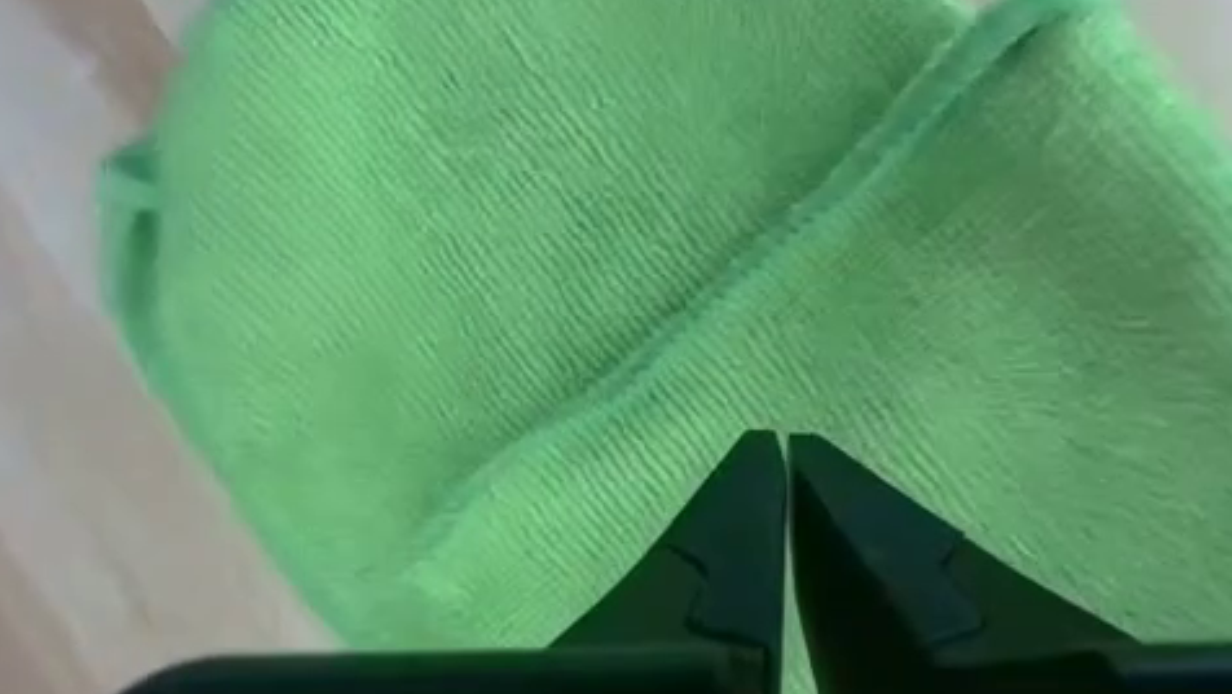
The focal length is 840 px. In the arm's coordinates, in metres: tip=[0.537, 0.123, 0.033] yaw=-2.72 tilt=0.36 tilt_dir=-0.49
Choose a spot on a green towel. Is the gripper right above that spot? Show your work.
Green towel: at (604, 185)
Where the gripper would land: (829, 423)
Offset right in the picture: about -0.039 m
Offset up in the picture: about 0.040 m
Picture right, in the arm's axes = (cos(yaw), sin(yaw)) = (cos(-2.72), sin(-2.72)) = (-0.912, -0.409)
Picture up, in the arm's axes = (-sin(yaw), cos(yaw)) = (0.409, -0.912)
Move = offset right * picture right + offset up * picture up = -0.039 * (-0.912, -0.409) + 0.040 * (0.409, -0.912) = (0.052, -0.021) m
Goal = tip + move = (0.537, 0.123) + (0.052, -0.021) = (0.589, 0.102) m
Length of the move = sqrt(0.052^2 + (-0.021)^2) = 0.056 m
Lined up (within 0.02 m)? 0.056 >= 0.02, so no
